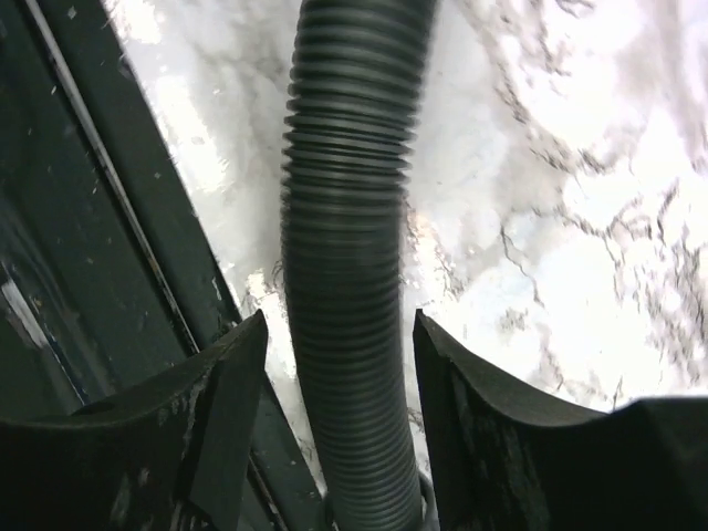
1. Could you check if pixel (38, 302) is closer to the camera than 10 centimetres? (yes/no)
no
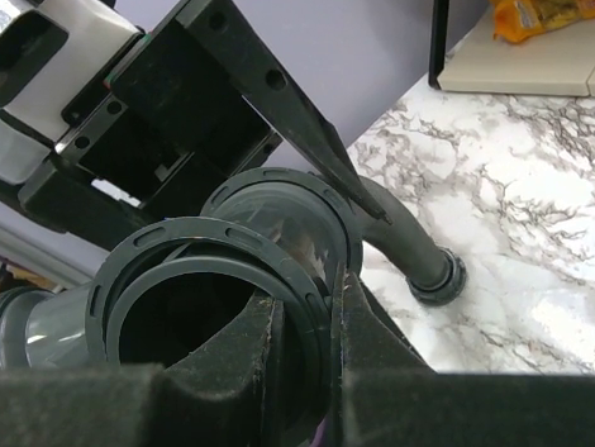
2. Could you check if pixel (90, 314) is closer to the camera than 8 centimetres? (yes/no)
no
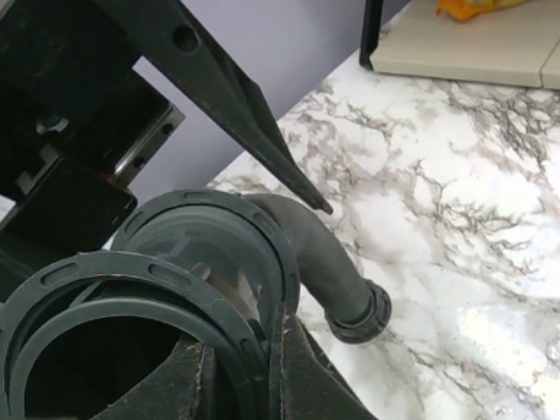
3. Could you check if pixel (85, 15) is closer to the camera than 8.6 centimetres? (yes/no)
no
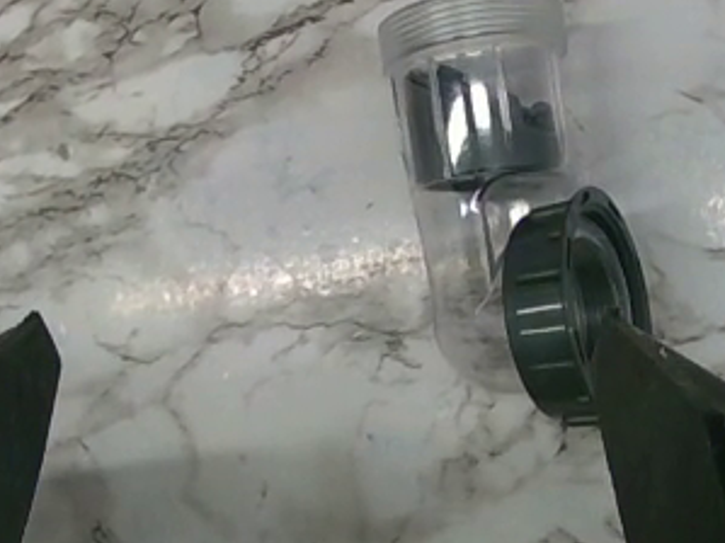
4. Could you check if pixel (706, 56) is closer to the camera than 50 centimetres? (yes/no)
yes
